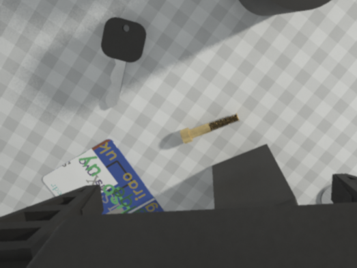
Input: Determine the axial distance between the fingertips and the key at x=121, y=51. Give it in millimetres.
Output: 69
Input: what correction lines the end effector up with the key at x=121, y=51? horizontal and vertical
Give it in millimetres.
Output: left: 54 and up: 52
Input: Would the hand remain short of the bolt at x=206, y=128 following a 100 mm forward move along its axis? True or false?
Output: false
Input: Could you work out how far sideways the hand must move to line up with the bolt at x=206, y=128? Give it in millimetres.
Output: left: 5
Input: I need to center on the card at x=111, y=177. Shift left or right?
Output: left
